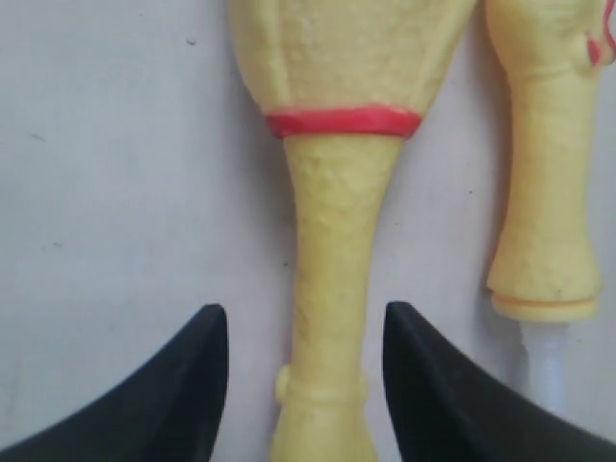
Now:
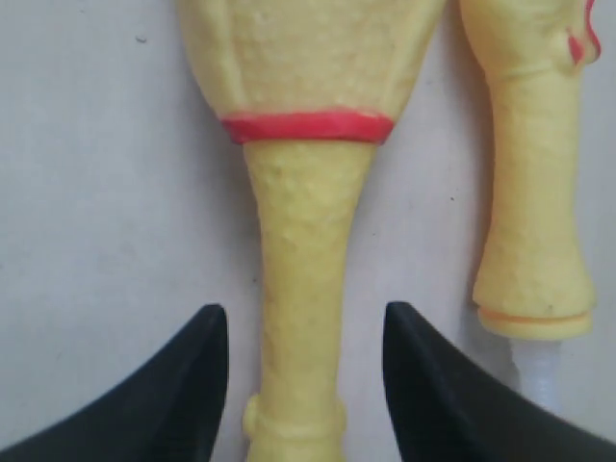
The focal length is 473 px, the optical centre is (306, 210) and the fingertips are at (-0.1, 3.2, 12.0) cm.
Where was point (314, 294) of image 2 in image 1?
[344, 272]
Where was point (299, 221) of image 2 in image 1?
[334, 207]
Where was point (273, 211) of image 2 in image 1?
[310, 197]
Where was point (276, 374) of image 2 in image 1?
[308, 344]
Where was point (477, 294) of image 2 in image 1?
[491, 280]
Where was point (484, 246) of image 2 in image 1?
[499, 237]
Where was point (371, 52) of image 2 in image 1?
[404, 54]
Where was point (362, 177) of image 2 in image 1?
[390, 168]
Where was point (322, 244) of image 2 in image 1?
[354, 228]
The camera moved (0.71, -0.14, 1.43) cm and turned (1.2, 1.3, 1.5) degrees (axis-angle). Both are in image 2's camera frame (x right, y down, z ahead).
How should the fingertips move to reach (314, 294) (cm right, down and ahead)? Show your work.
Match in image 1: (344, 272)
Lens distortion: small
Without the rotation = (344, 272) rotated by (-1.2, -1.3, -1.5) degrees = (335, 281)
Disparity in x = 335 - 314 = 21 px
Pixels from centre = 335 - 306 = 29 px
Depth = (focal length · move right - pixels from centre · move ahead) / disparity = (473 · 0.71 - 29 · 1.43) / 21 = (335.83 - 41.47) / 21 = 294.36 / 21 = 14.0 cm
Right of the camera = (x - centre x) · depth / focal length = (314 - 306) · 14.0 / 473 = 0.2 cm
Down from the camera = (y - centre y) · depth / focal length = (294 - 210) · 14.0 / 473 = 2.5 cm
Offset = (right, down, depth) - fingertips = (0.2, 2.5, 14.0) - (-0.1, 3.2, 12.0) = (0.3, -0.7, 2.0) cm
Between the fingers? no
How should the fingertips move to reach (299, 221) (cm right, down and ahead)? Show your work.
Match in image 1: (334, 207)
Lens distortion: small
Without the rotation = (334, 207) rotated by (-1.2, -1.3, -1.5) degrees = (323, 216)
Disparity in x = 323 - 299 = 24 px
Pixels from centre = 323 - 306 = 17 px
Depth = (focal length · move right - pixels from centre · move ahead) / disparity = (473 · 0.71 - 17 · 1.43) / 24 = (335.83 - 24.31) / 24 = 311.52 / 24 = 13.0 cm
Right of the camera = (x - centre x) · depth / focal length = (299 - 306) · 13.0 / 473 = -0.2 cm
Down from the camera = (y - centre y) · depth / focal length = (221 - 210) · 13.0 / 473 = 0.3 cm
Offset = (right, down, depth) - fingertips = (-0.2, 0.3, 13.0) - (-0.1, 3.2, 12.0) = (-0.1, -2.9, 1.0) cm
Between the fingers? no
